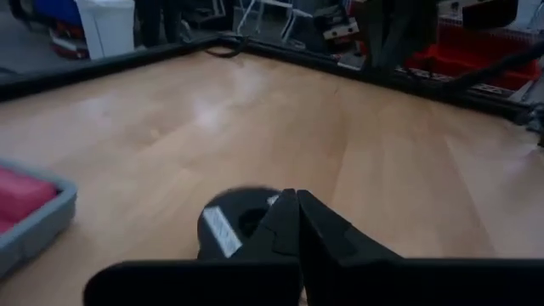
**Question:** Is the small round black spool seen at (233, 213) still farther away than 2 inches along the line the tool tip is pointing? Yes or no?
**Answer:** No.

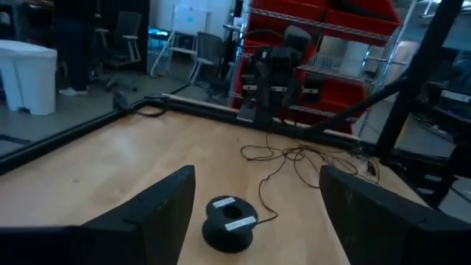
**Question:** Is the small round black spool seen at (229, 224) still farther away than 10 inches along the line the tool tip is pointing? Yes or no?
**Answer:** No.

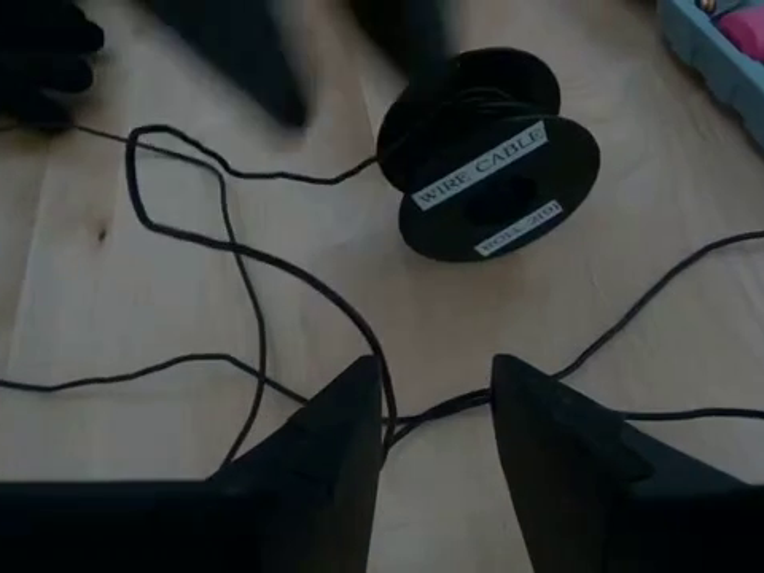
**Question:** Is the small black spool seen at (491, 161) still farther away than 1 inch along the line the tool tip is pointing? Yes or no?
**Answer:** Yes.

